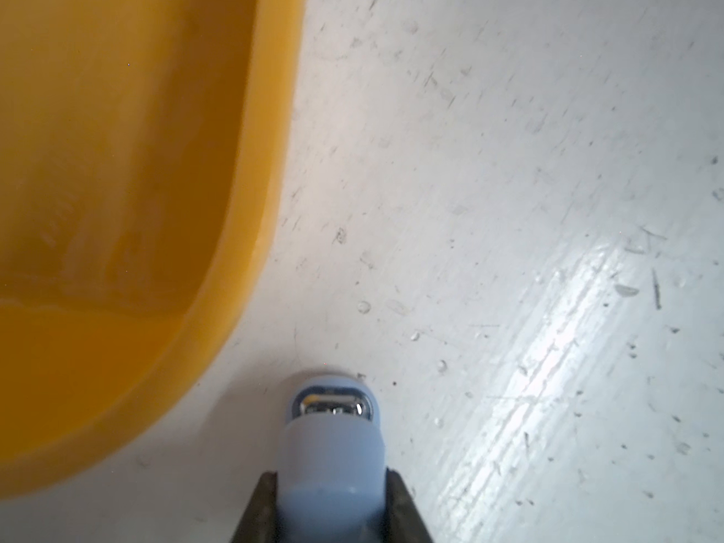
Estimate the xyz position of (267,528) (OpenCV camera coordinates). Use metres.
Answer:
(-0.019, 0.047, 0.071)

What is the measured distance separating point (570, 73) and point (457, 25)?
0.036 metres

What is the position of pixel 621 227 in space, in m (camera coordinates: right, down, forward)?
(0.077, -0.012, 0.119)

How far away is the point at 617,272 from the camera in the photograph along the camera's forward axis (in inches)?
4.71

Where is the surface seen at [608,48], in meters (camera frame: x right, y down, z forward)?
(0.072, -0.062, 0.119)

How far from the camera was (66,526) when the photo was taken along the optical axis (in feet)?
0.368

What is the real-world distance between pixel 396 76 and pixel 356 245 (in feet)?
0.162

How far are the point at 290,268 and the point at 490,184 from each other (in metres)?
0.066

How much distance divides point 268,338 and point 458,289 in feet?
0.198

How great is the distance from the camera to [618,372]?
0.120 metres

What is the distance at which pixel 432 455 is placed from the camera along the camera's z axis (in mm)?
117

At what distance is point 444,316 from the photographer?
0.117 meters

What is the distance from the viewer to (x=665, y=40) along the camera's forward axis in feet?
0.392

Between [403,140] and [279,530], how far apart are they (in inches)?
3.98

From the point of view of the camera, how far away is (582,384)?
0.119 meters

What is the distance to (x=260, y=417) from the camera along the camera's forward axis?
0.376ft

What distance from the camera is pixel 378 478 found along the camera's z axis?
0.080 metres

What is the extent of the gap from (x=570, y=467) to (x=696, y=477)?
3.7 cm
